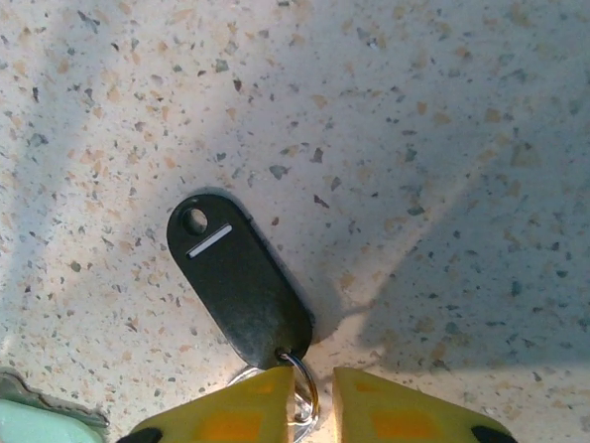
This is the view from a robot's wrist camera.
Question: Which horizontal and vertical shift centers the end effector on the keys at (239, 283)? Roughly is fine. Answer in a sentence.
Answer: Translate 2 cm to the left and 2 cm up.

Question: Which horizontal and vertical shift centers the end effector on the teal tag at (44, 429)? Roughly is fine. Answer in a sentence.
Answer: Translate 9 cm to the left and 4 cm down.

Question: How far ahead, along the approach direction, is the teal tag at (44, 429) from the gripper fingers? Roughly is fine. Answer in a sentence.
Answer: That'd be 2 cm.

